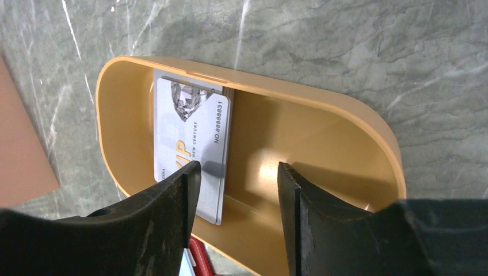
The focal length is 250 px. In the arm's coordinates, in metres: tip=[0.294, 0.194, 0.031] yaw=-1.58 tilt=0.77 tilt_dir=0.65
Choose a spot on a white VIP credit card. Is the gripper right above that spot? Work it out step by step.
White VIP credit card: pixel (190, 107)
Spot straight below the gripper: (254, 158)
Gap right in the image ≈ -0.026 m
Gap up in the image ≈ 0.036 m
Image right, in the arm's axes = (cos(yaw), sin(yaw)) = (cos(-1.58), sin(-1.58)) = (-0.009, -1.000)
Image up, in the arm's axes = (-sin(yaw), cos(yaw)) = (1.000, -0.009)
Move = gap right × image right + gap up × image up = -0.026 × (-0.009, -1.000) + 0.036 × (1.000, -0.009) = (0.036, 0.026) m
Goal = tip + move = (0.294, 0.194) + (0.036, 0.026) = (0.330, 0.220) m
Distance to move = √(0.036² + 0.026²) = 0.044 m
Lined up (within 0.02 m)? 0.044 ≥ 0.02, so no
